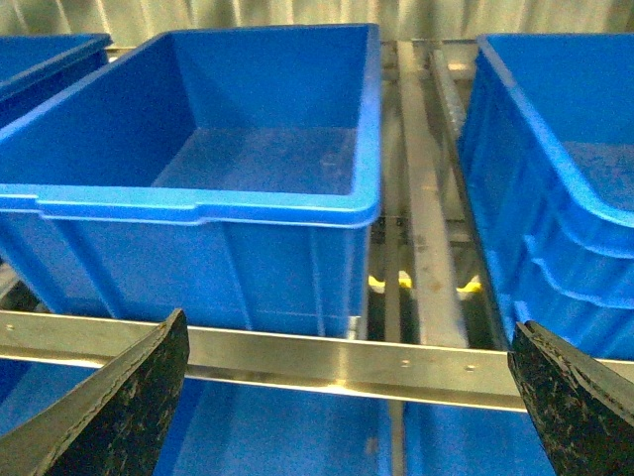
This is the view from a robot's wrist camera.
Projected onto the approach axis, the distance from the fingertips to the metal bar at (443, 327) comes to 180 mm.
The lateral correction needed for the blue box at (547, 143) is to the right.
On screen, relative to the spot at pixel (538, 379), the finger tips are higher.
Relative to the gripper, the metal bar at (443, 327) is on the right.
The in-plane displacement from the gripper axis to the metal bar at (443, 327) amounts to 99 mm to the right and 162 mm down.
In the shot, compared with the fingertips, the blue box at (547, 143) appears higher.
